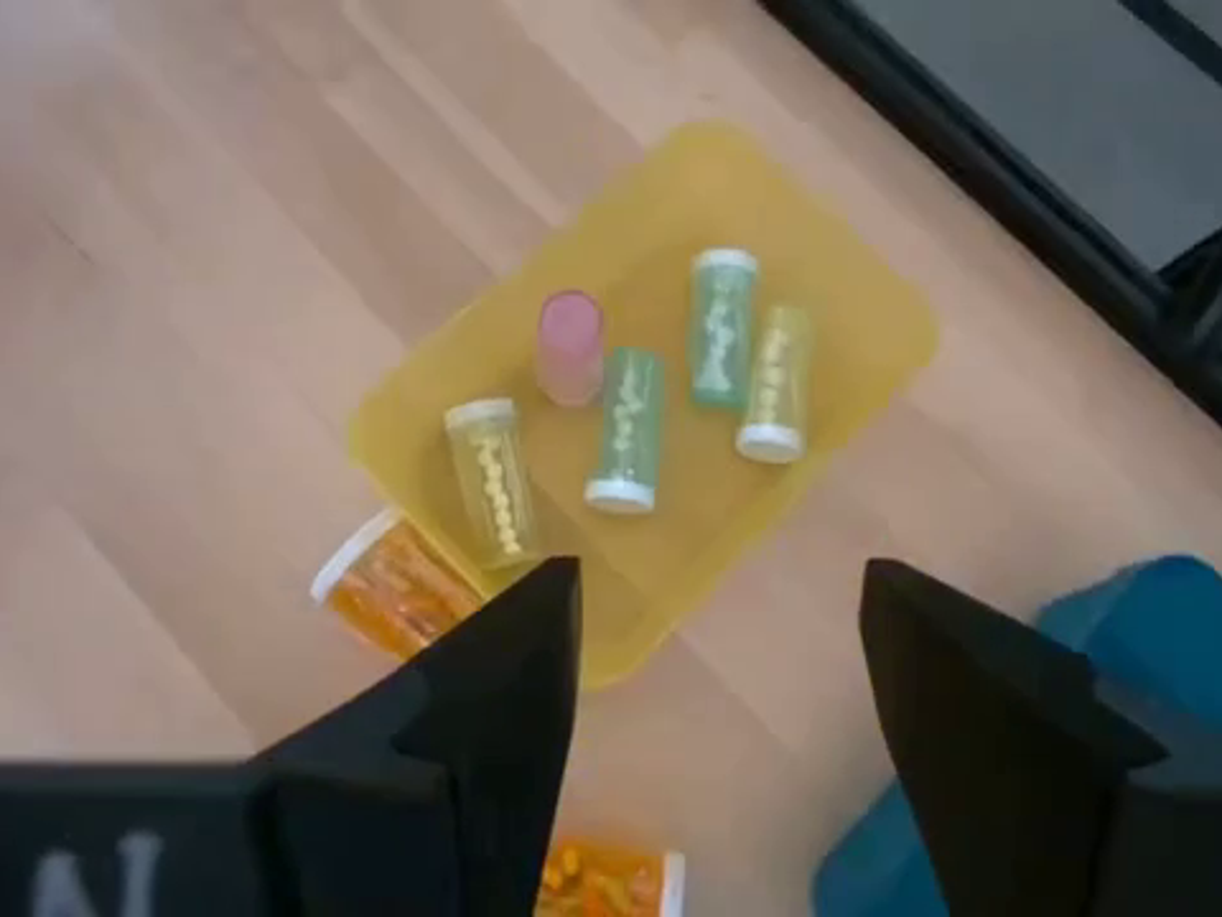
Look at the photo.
If the pink bottle at pixel (574, 319) were pushed straight away from the white cap at pixel (765, 441), which way would it move from the camera's view, right or left?
left
Starting your eye at the pink bottle at pixel (574, 319) in the image and moving it to the white cap at pixel (765, 441), does your gaze move left or right?
right
